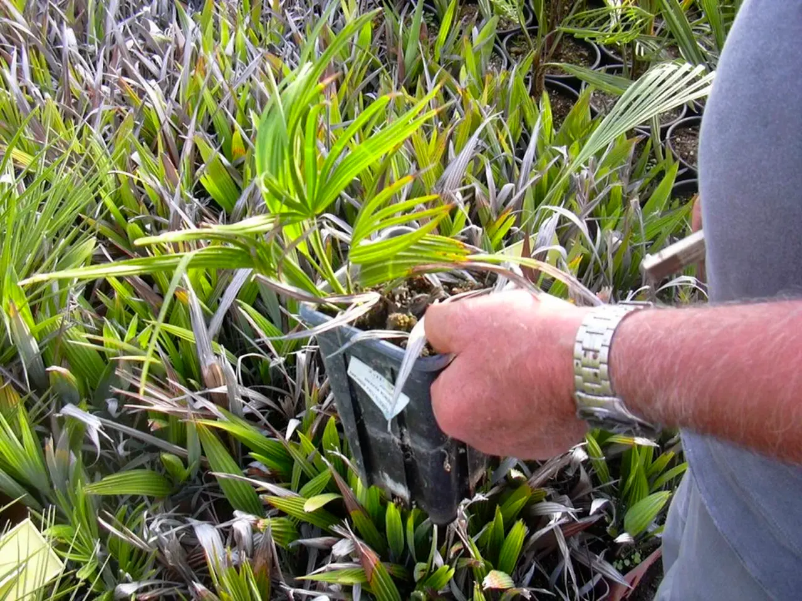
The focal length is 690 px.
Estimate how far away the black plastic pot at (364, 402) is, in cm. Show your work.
Edge pixels: (376, 339), (443, 525)
True span ≈ 19.5 cm
Span in pixels = √((443 − 376)² + (525 − 339)²) = 198 px
Depth = focal length × true span / span in pixels = 690 × 19.5 / 198 = 68.0 cm
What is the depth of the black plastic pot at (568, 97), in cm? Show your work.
Edge pixels: (552, 111), (597, 112)
True span ≈ 14.2 cm
Span in pixels = √((597 − 552)² + (112 − 111)²) = 45 px
Depth = focal length × true span / span in pixels = 690 × 14.2 / 45 = 217.7 cm
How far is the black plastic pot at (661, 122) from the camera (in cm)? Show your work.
Edge pixels: (643, 137), (689, 105)
True span ≈ 16.1 cm
Span in pixels = √((689 − 643)² + (137 − 105)²) = 56 px
Depth = focal length × true span / span in pixels = 690 × 16.1 / 56 = 198.4 cm
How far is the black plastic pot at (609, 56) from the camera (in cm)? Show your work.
Edge pixels: (598, 45), (623, 64)
True span ≈ 10.7 cm
Span in pixels = √((623 − 598)² + (64 − 45)²) = 31 px
Depth = focal length × true span / span in pixels = 690 × 10.7 / 31 = 238.2 cm
